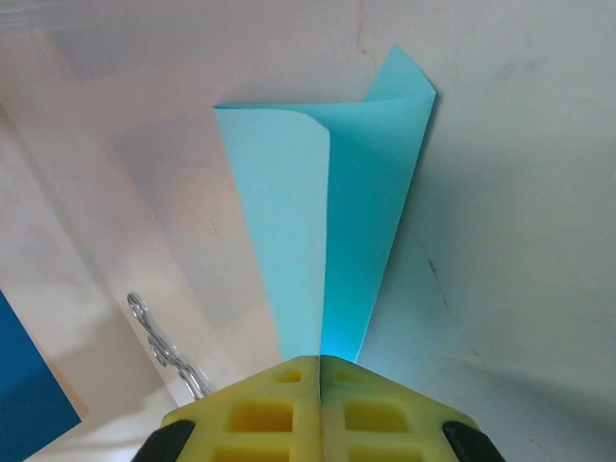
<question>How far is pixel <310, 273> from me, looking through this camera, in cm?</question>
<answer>~13.5 cm</answer>
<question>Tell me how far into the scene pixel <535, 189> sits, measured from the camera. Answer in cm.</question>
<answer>~6.7 cm</answer>
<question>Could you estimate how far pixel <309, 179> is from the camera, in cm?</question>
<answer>~11.1 cm</answer>
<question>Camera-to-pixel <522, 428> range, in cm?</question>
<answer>~9.5 cm</answer>
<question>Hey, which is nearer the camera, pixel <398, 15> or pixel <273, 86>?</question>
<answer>pixel <398, 15></answer>
